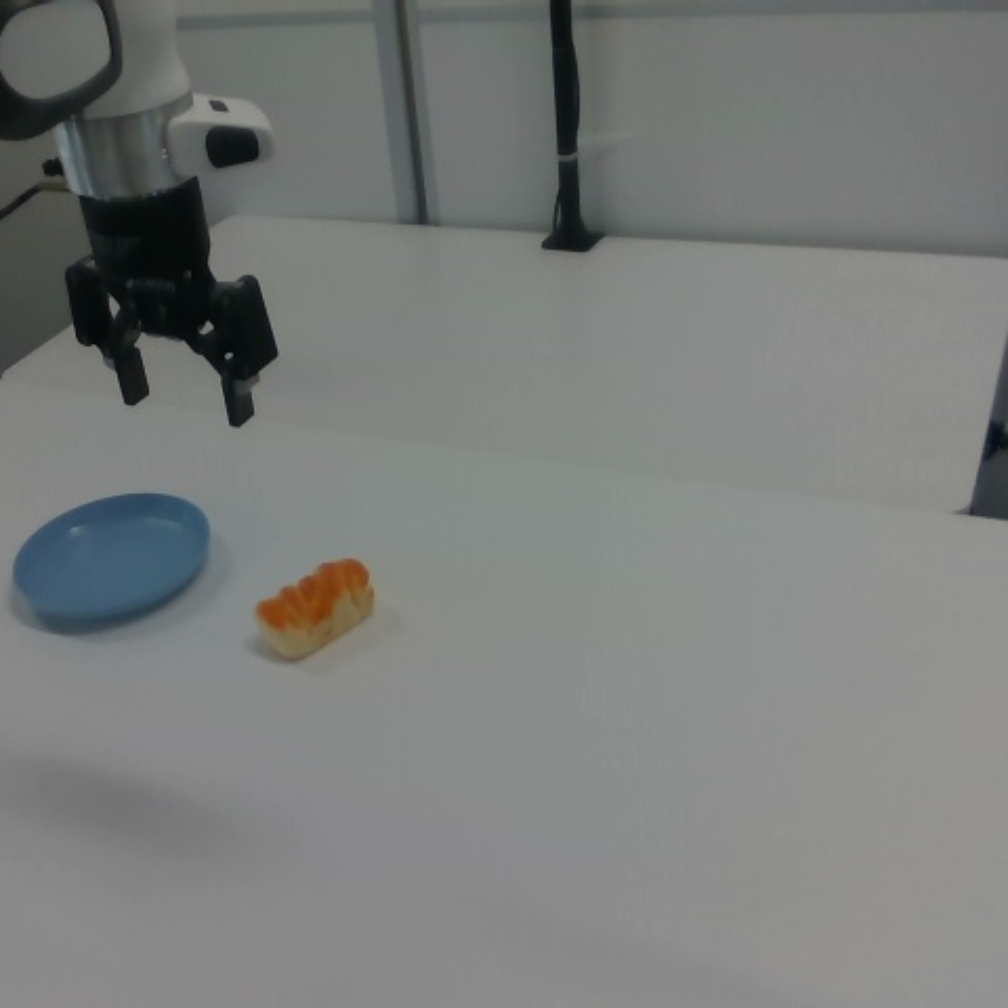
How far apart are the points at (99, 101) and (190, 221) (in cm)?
9.5
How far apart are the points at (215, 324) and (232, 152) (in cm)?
12.2
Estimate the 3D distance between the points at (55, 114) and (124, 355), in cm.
23.0
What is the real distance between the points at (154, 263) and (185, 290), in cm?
3.1
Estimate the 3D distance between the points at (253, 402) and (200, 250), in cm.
10.9
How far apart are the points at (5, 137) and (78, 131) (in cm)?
7.3
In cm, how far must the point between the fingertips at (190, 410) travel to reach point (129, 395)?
4.6
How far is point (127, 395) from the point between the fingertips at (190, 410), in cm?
4.7
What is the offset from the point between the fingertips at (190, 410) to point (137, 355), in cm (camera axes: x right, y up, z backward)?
-3.8, 3.9, -0.7
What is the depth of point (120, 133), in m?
0.739
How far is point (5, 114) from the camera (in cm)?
66.1
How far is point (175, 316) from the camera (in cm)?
82.0
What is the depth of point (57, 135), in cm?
75.5
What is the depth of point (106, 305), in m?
0.883
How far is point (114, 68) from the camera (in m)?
0.703
